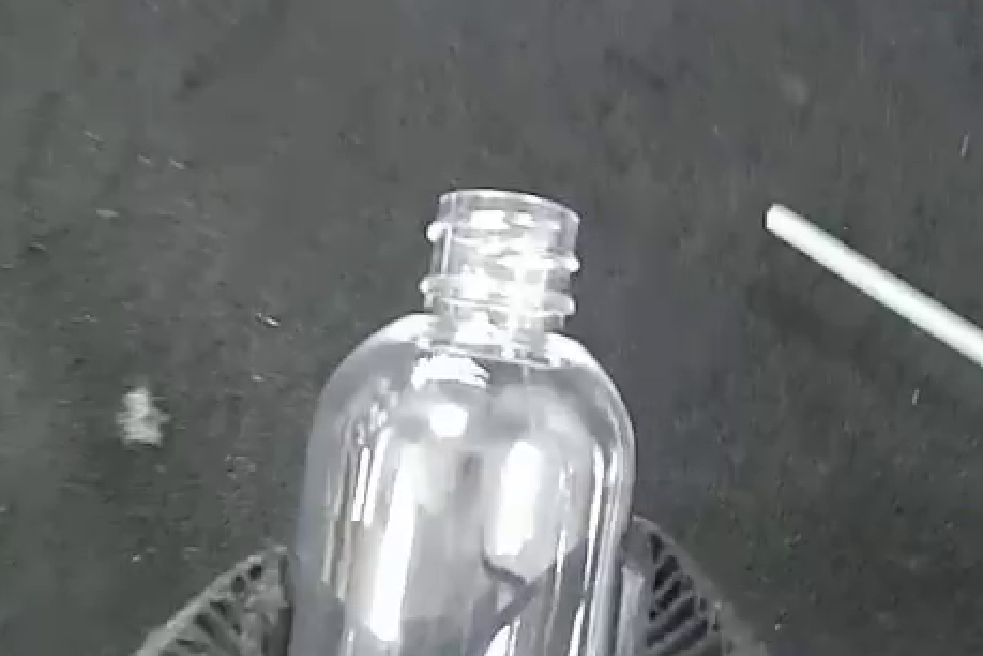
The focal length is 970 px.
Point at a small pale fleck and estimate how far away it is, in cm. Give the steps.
Location: (142, 423)
Opposite edges: (142, 386), (142, 444)
Apparent span = 444 - 386 = 58 px
Physical span: about 1.2 cm
Depth = focal length * physical span / apparent span = 970 * 1.2 / 58 = 20.1 cm
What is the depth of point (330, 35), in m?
0.195
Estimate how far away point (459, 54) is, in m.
0.192
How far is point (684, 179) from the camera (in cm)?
18.7
